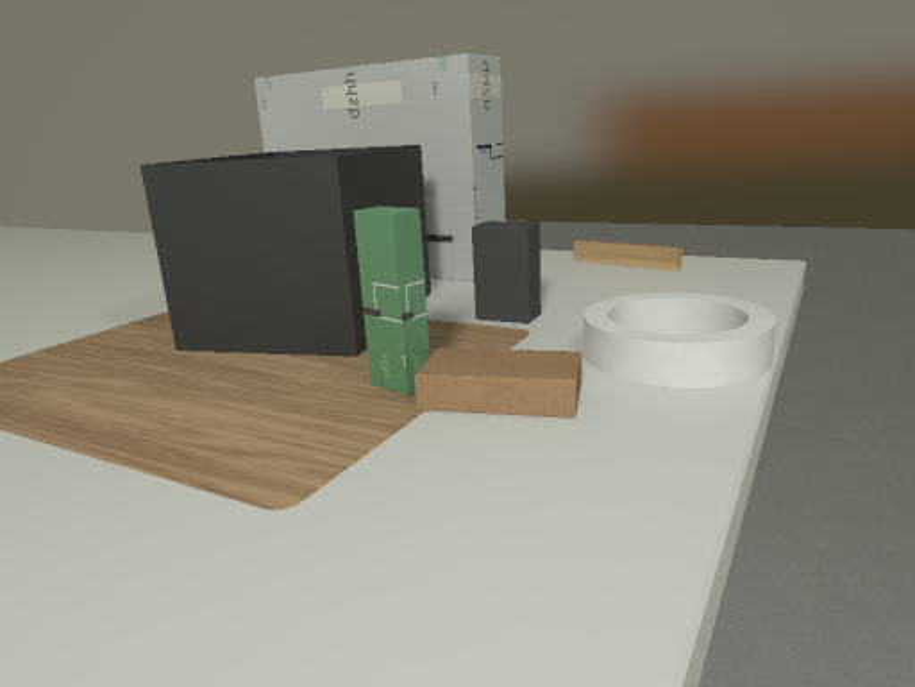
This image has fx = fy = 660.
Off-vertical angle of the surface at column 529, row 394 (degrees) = 0
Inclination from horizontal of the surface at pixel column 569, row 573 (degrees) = 0
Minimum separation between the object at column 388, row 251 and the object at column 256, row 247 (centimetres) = 5
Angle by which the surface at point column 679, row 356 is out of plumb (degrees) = 0
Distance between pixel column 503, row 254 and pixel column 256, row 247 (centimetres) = 16
